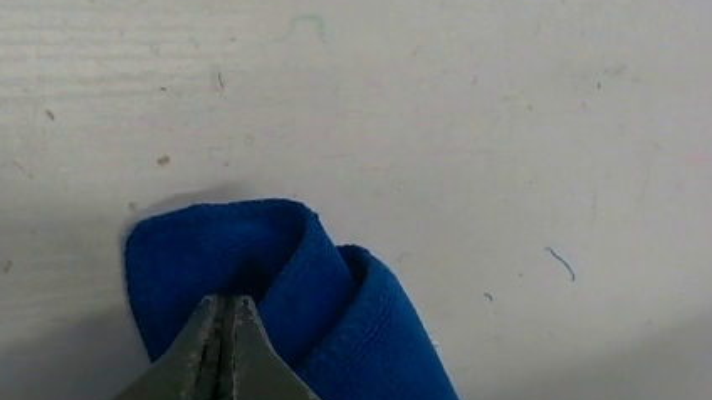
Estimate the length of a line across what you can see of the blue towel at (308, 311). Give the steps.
True size ≈ 8.9 cm
Edge pixels: (127, 244), (438, 360)
Apparent size = √((438 − 127)² + (360 − 244)²) = 332 px
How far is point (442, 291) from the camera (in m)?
0.239
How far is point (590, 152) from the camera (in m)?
0.279
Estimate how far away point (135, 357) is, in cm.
18.2
